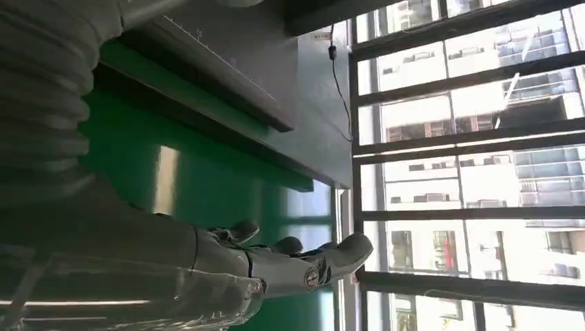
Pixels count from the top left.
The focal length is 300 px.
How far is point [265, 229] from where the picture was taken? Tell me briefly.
The z-distance from the camera to point [265, 229] is 485 millimeters.

